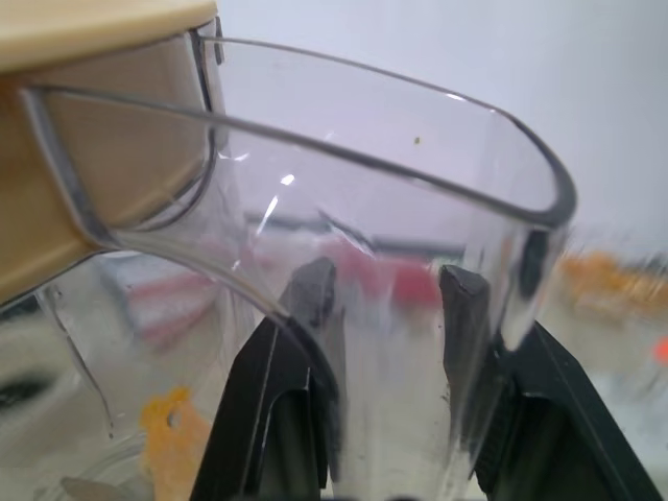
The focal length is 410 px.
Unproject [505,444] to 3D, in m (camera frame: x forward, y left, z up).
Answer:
(0.066, -0.028, -0.031)

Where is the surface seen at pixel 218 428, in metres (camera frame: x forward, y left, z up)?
(0.059, 0.016, -0.026)

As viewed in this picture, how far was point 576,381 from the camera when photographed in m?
0.067

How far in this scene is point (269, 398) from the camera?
2.41 inches

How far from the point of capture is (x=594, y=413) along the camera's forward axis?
2.41 inches

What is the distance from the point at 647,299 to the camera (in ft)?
1.561

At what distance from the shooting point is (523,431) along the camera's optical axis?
0.064m

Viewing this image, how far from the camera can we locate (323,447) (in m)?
0.072

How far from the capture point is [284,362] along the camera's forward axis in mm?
67

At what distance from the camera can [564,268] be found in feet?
1.580

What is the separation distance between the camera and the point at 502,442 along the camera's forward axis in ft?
0.216
